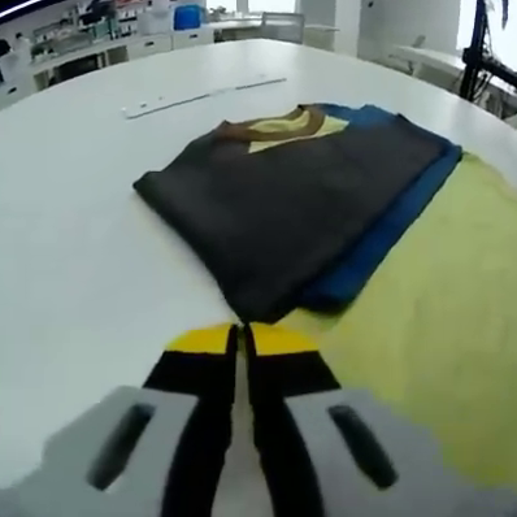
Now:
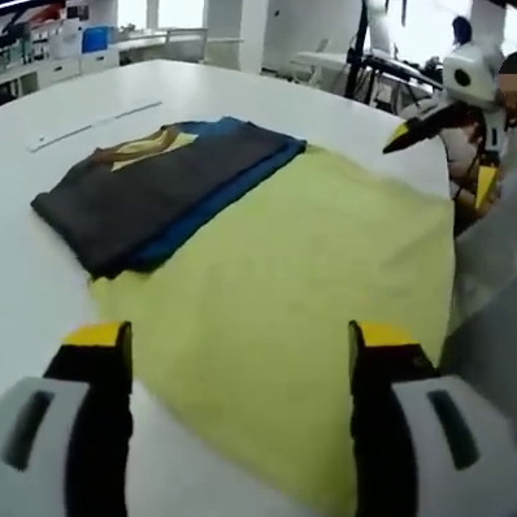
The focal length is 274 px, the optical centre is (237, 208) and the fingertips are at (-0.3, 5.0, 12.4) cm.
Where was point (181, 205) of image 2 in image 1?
[366, 213]
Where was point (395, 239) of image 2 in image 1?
out of view
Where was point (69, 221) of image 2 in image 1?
[194, 213]
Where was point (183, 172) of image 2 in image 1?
[347, 166]
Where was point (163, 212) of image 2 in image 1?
[344, 218]
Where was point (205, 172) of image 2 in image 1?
[373, 170]
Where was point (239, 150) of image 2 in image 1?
[401, 147]
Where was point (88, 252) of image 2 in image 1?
[246, 262]
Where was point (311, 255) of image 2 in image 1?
[501, 293]
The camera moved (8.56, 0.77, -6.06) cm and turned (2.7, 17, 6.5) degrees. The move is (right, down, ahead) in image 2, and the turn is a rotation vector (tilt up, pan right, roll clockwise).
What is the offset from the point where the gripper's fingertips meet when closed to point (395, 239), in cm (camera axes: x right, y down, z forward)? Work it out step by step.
Same point in image 1: out of view, so can't triangulate
Depth ~ 24.6 cm
Right of the camera ~ 16.2 cm
Down from the camera ~ 3.2 cm
From the fingertips = (right, down, depth) - fingertips = (16.2, 3.2, 24.6) - (-0.3, 5.0, 12.4) = (16.5, -1.8, 12.2) cm
Between the fingers? no
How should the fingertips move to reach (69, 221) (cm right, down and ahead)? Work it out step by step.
Same point in image 1: (194, 213)
Lens distortion: too large to triangulate
Depth ~ 23.2 cm
Right of the camera ~ -16.4 cm
Down from the camera ~ 1.3 cm
From the fingertips = (right, down, depth) - fingertips = (-16.4, 1.3, 23.2) - (-0.3, 5.0, 12.4) = (-16.1, -3.7, 10.8) cm
Between the fingers? no
